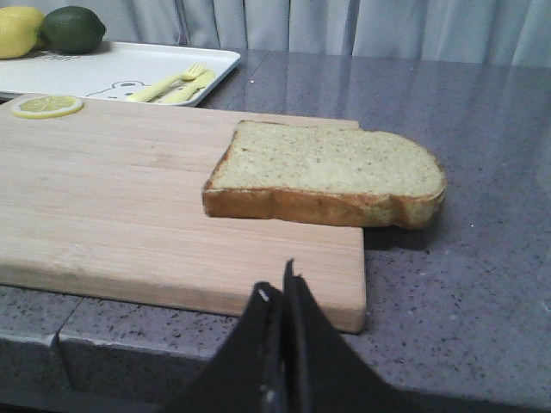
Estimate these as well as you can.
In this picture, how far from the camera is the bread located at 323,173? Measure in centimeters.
About 26.0 cm from the camera.

